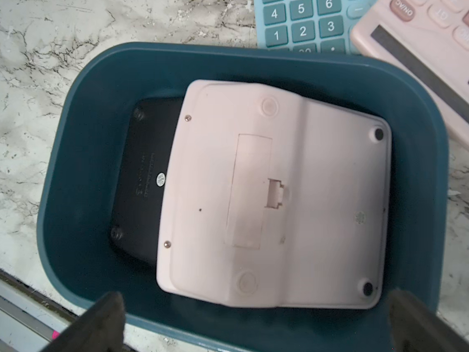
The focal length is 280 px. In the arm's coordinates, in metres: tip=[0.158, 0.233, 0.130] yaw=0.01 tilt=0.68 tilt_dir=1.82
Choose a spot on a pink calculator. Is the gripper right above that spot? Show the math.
Pink calculator: pixel (280, 198)
Spot straight below the gripper: (270, 276)
Offset right in the image: about 0.006 m
Offset up in the image: about 0.038 m
Image right, in the arm's axes = (cos(yaw), sin(yaw)) = (cos(0.01), sin(0.01)) = (1.000, 0.010)
Image up, in the arm's axes = (-sin(yaw), cos(yaw)) = (-0.010, 1.000)
Move = offset right * image right + offset up * image up = 0.006 * (1.000, 0.010) + 0.038 * (-0.010, 1.000) = (0.006, 0.038) m
Target = tip + move = (0.158, 0.233) + (0.006, 0.038) = (0.164, 0.271) m
Distance to move = sqrt(0.006^2 + 0.038^2) = 0.038 m
Lined up (within 0.02 m)? 0.038 >= 0.02, so no
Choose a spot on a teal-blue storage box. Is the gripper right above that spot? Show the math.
Teal-blue storage box: pixel (90, 122)
Spot straight below the gripper: (270, 276)
Offset right in the image: about -0.140 m
Offset up in the image: about 0.093 m
Image right, in the arm's axes = (cos(yaw), sin(yaw)) = (cos(0.01), sin(0.01)) = (1.000, 0.010)
Image up, in the arm's axes = (-sin(yaw), cos(yaw)) = (-0.010, 1.000)
Move = offset right * image right + offset up * image up = -0.140 * (1.000, 0.010) + 0.093 * (-0.010, 1.000) = (-0.141, 0.092) m
Target = tip + move = (0.158, 0.233) + (-0.141, 0.092) = (0.017, 0.325) m
Distance to move = sqrt((-0.141)^2 + 0.092^2) = 0.168 m
Lined up (within 0.02 m)? 0.168 >= 0.02, so no
